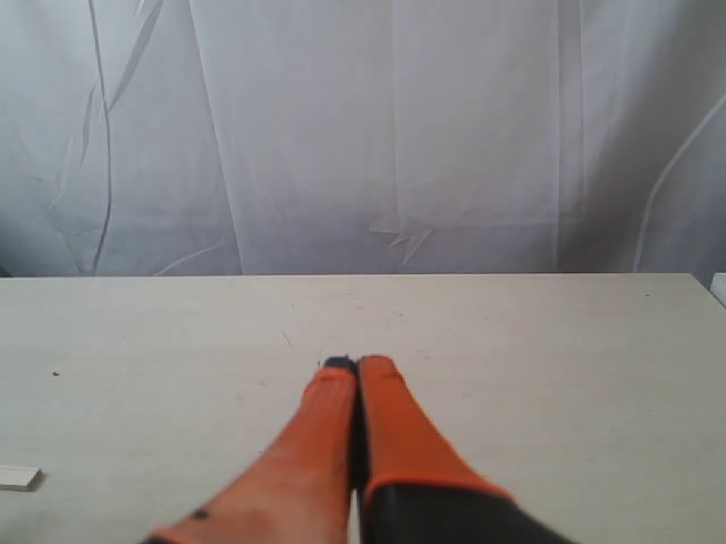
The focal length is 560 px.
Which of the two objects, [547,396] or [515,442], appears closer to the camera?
[515,442]

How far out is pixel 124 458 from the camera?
0.462 meters

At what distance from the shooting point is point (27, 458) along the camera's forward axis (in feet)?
1.527

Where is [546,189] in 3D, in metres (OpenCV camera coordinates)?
(0.247, -0.079, 0.751)

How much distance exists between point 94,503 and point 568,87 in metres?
0.648

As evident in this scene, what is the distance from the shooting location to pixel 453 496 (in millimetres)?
69

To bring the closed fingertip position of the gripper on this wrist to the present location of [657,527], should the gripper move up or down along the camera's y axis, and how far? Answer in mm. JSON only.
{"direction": "down", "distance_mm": 160}

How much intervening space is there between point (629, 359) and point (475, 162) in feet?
1.032

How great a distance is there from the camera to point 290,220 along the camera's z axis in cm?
81.6

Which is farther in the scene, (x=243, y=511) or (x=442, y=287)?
(x=442, y=287)

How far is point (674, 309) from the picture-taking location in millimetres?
619

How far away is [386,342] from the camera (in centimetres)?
58.5

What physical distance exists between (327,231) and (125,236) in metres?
0.316

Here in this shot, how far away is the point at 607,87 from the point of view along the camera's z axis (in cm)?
67.8

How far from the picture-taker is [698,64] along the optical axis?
0.656 m

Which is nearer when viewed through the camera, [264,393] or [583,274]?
[264,393]

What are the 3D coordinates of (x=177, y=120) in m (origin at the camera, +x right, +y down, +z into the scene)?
(-0.249, -0.173, 0.760)

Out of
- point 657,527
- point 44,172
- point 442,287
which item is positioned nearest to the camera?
point 657,527

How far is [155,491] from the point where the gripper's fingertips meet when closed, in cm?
38.0

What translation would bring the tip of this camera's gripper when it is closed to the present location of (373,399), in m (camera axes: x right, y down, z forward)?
(0.003, -0.006, -0.025)

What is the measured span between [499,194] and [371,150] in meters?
0.184

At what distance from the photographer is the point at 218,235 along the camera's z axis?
33.22 inches

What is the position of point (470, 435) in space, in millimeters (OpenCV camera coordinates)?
(91, 156, 468)

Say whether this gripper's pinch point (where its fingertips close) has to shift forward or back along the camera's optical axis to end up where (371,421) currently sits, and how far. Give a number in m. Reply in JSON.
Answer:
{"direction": "back", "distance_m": 0.030}

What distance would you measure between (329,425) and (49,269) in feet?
3.168

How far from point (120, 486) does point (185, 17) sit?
53.3 cm

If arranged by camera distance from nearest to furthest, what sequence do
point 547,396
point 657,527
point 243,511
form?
1. point 243,511
2. point 657,527
3. point 547,396
